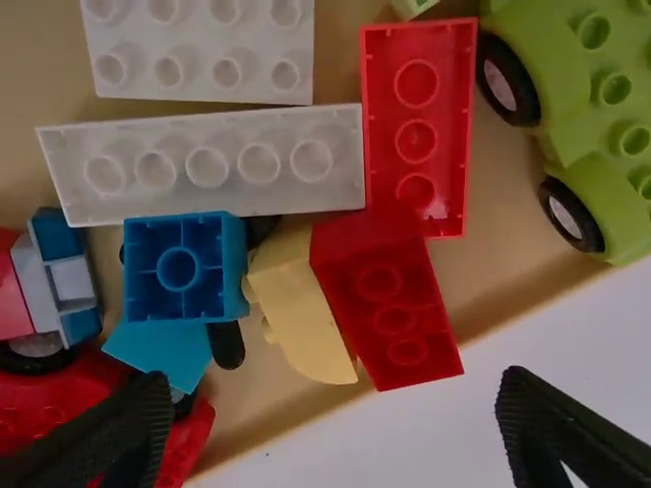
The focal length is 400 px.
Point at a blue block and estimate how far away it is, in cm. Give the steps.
Location: (186, 264)
Edge pixels: (124, 271), (246, 266)
Size in the image = √((246 − 124)² + (271 − 266)²) = 122 px
Real size ≈ 3.6 cm
Distance from the camera = focal length × real size / size in the image = 400 × 3.6 / 122 = 11.8 cm
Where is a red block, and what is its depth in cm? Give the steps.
Location: (417, 63)
Edge pixels: (364, 127), (471, 127)
Size in the image = 471 − 364 = 107 px
Real size ≈ 3.1 cm
Distance from the camera = focal length × real size / size in the image = 400 × 3.1 / 107 = 11.6 cm
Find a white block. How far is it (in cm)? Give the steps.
Location: (161, 50)
Edge pixels: (90, 52), (312, 52)
Size in the image = 312 − 90 = 222 px
Real size ≈ 6.5 cm
Distance from the camera = focal length × real size / size in the image = 400 × 6.5 / 222 = 11.7 cm
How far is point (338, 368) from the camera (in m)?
0.13
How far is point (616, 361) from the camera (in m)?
0.17
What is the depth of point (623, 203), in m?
0.11
